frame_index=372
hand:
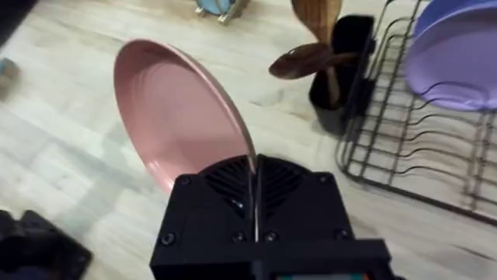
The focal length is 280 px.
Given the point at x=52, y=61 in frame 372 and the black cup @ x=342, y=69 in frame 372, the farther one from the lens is the point at x=52, y=61 in frame 372.
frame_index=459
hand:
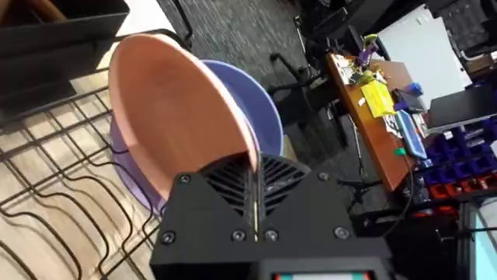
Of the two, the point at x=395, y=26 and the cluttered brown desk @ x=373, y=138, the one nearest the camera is the cluttered brown desk @ x=373, y=138.
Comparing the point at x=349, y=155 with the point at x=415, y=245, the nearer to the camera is the point at x=415, y=245.
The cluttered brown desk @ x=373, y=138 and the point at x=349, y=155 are 1.548 meters apart.
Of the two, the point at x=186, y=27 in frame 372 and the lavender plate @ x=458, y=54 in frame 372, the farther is the point at x=186, y=27 in frame 372.
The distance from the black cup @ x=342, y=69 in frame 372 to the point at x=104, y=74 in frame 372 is 0.554 meters.
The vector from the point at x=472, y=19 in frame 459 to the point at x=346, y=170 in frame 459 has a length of 1.680 meters.
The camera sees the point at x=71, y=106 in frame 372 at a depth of 0.668 meters.
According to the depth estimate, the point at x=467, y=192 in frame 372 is 0.410 meters from the camera.
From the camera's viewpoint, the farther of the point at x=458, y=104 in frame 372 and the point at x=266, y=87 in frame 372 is the point at x=266, y=87 in frame 372.
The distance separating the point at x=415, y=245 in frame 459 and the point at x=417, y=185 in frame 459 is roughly 1.573 meters.
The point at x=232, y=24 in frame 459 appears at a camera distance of 2.194 meters.
